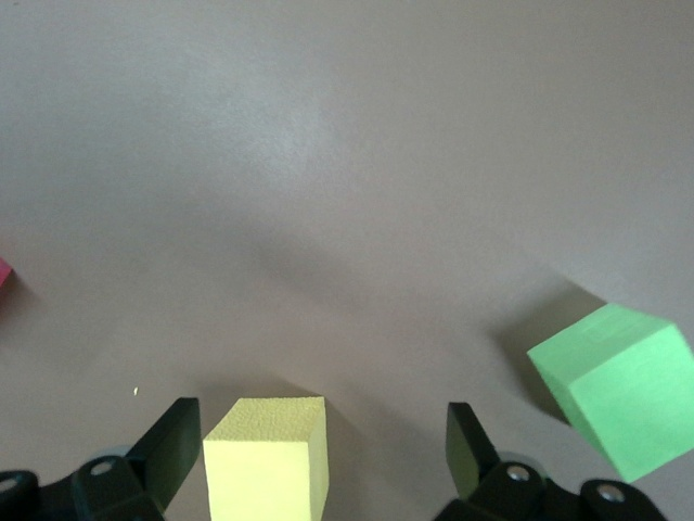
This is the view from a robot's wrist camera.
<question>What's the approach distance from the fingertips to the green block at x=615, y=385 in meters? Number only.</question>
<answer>0.045</answer>
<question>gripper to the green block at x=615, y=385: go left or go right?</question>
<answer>right</answer>
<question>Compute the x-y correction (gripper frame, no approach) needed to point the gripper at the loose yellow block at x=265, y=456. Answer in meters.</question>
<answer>left 0.037; down 0.049</answer>
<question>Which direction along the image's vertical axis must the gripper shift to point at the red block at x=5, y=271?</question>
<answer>up</answer>
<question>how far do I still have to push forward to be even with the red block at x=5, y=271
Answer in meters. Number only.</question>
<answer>0.138</answer>
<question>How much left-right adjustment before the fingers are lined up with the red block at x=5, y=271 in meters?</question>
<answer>left 0.236</answer>
